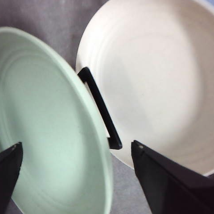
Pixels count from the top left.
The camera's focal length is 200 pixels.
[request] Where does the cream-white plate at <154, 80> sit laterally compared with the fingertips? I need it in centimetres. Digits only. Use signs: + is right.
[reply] 8.5
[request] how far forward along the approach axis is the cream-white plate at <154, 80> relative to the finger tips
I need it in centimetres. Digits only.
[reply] 10.5
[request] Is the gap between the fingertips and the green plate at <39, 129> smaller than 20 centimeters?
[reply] Yes.
